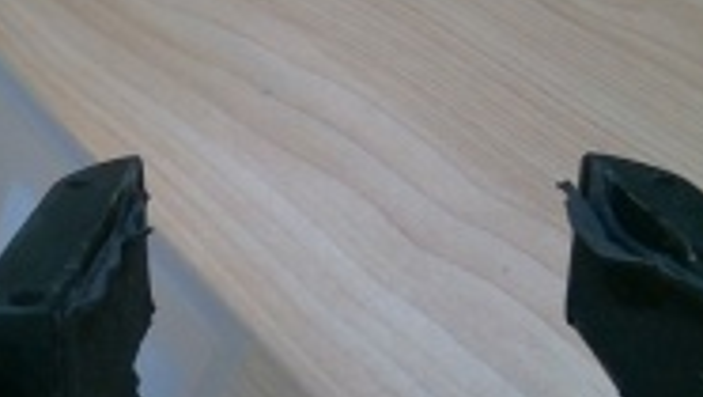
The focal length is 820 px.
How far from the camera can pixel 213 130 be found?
0.243 meters

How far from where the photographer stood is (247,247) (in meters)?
0.218

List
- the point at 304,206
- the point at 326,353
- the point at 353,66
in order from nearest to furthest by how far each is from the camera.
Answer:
the point at 326,353
the point at 304,206
the point at 353,66

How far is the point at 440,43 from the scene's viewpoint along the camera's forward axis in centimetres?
27.0

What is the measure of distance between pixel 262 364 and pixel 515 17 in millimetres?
150

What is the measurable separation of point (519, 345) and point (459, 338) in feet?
0.047

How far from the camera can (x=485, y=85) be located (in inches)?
10.20

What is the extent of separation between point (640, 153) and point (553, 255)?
48 mm

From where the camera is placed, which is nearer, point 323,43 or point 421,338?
point 421,338

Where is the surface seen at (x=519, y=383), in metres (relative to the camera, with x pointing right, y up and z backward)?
(0.039, -0.043, -0.198)

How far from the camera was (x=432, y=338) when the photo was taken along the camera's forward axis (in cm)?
20.4

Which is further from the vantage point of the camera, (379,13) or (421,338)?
(379,13)

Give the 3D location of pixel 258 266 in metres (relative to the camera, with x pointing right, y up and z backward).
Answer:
(-0.024, -0.018, -0.215)

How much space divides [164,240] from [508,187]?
0.096 meters

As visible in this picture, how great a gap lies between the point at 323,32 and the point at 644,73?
10.3 centimetres

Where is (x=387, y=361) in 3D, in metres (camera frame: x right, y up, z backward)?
(0.008, -0.039, -0.200)

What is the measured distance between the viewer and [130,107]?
0.248 m

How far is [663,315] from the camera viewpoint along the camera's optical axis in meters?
0.083

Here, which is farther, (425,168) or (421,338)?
(425,168)

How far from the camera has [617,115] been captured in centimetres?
25.3

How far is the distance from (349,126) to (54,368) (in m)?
0.182

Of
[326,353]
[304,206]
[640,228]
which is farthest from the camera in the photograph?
[304,206]

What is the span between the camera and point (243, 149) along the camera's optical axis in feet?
0.783
